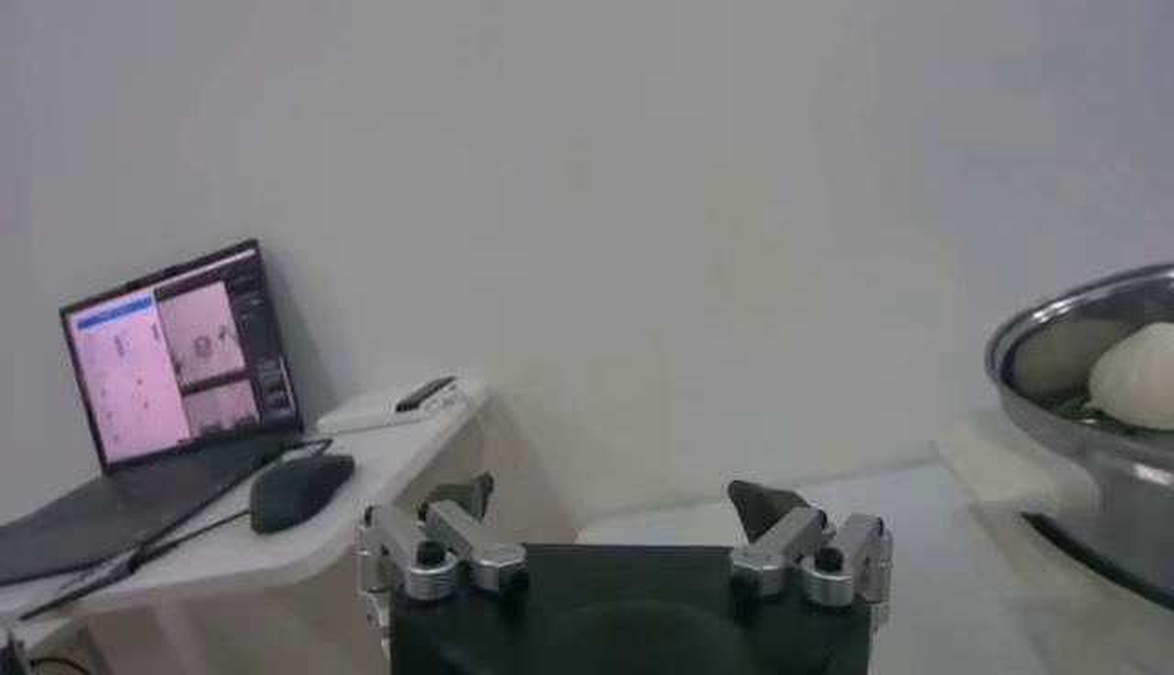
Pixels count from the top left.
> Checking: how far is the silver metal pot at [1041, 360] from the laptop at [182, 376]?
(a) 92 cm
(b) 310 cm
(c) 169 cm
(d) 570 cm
(a)
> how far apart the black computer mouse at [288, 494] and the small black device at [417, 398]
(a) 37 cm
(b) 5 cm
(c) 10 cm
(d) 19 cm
(d)
